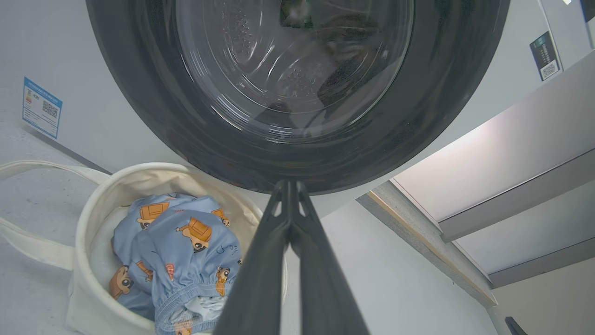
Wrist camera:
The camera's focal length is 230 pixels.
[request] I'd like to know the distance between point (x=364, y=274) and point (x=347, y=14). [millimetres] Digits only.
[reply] 959
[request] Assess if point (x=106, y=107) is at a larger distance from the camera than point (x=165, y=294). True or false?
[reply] true
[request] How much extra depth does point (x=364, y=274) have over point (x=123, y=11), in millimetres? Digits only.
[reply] 702
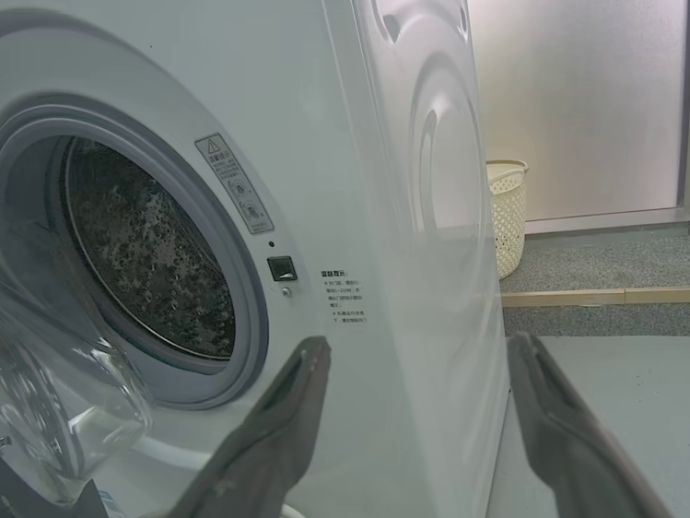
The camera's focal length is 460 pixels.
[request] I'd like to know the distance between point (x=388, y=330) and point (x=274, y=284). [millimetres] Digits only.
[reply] 116
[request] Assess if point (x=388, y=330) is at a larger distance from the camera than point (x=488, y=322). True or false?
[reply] false
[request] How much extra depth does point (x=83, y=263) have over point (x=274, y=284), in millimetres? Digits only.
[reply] 192
